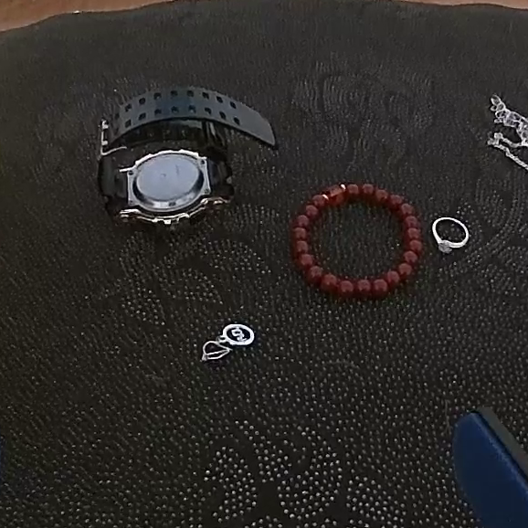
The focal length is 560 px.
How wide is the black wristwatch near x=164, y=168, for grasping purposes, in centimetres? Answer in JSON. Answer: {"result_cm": 6.2}
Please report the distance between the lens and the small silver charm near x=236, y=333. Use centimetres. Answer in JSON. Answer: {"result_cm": 23.6}
